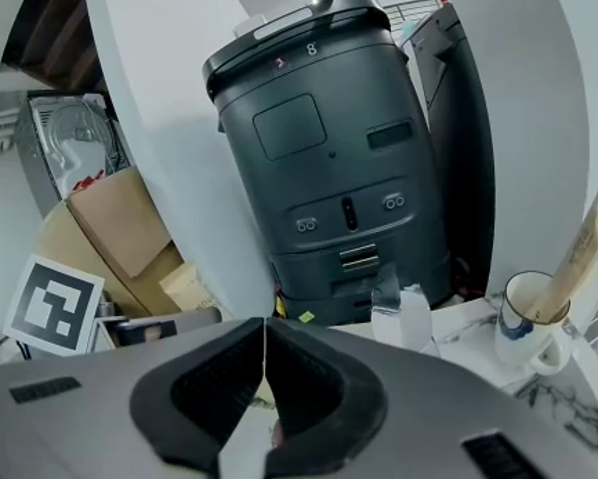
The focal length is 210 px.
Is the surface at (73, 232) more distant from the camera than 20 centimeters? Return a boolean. true
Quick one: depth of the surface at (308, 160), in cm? Somewhere near 47.6 centimeters.
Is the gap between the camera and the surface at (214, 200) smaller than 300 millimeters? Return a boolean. false
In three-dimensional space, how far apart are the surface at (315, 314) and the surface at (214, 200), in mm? I'd say 511 millimeters.
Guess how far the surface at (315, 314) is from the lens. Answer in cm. I'd estimate 69.2 centimeters.
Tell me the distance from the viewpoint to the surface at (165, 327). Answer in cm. 15.4 centimeters, roughly.
